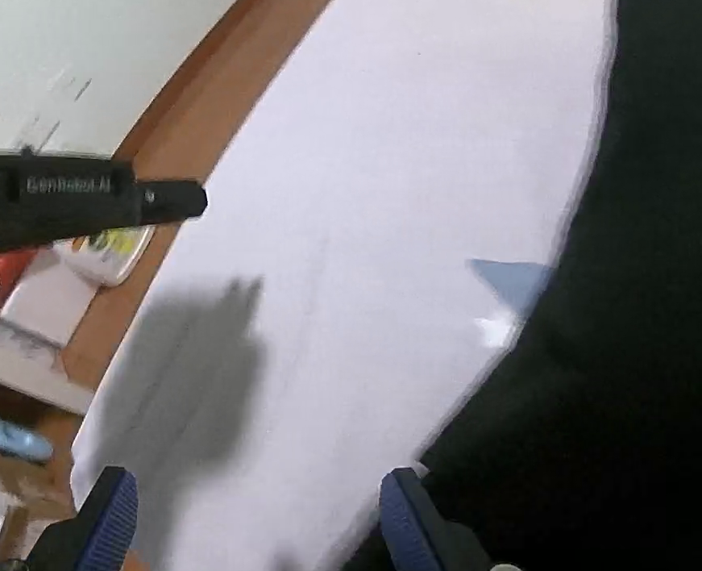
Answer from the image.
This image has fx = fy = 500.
Operator: Compute the norm of the vector from the surface at <348, 31> to the surface at <355, 214>.
Robot: roughly 18.6 centimetres
Operator: Compute the norm of the vector from the surface at <243, 11> to the surface at <512, 2>.
Robot: roughly 169.5 centimetres
Operator: Compute the norm of the vector from the surface at <257, 411> to the surface at <524, 110>.
Robot: roughly 20.5 centimetres
